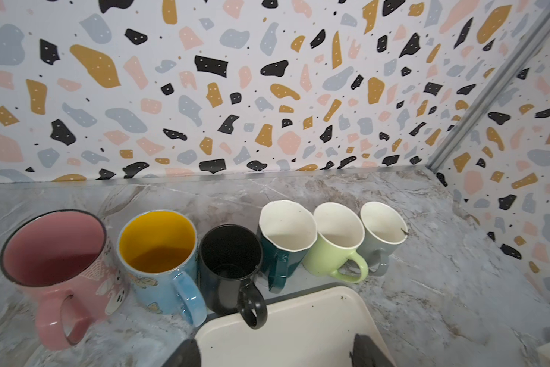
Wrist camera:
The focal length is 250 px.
- Which way — left or right — should the gripper slide to avoid the black mug at pixel x=229, y=250?
- right
- Name the horizontal side of the dark green mug at pixel x=286, y=223, as seen in the picture, where the gripper is.
- left
- Is the pale green mug at pixel x=341, y=230 to the left or right of the black mug at pixel x=229, y=250 in the image?
- right
